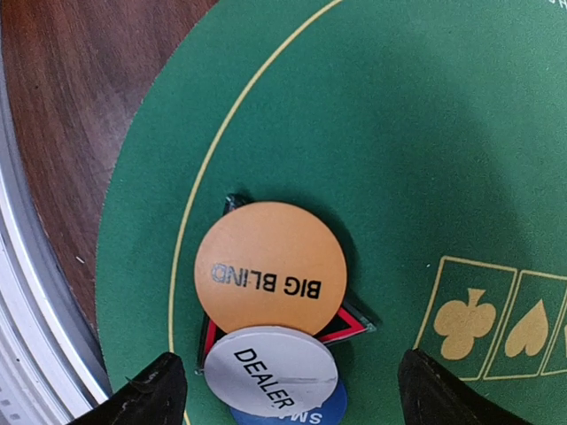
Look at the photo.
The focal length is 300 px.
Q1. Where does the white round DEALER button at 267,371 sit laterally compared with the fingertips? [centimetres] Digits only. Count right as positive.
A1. -0.9

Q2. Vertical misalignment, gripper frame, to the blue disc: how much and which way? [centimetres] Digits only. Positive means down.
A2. 2.9

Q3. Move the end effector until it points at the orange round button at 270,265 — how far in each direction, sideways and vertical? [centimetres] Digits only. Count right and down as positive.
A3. (-0.7, -3.5)

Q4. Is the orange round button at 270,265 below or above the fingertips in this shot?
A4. above

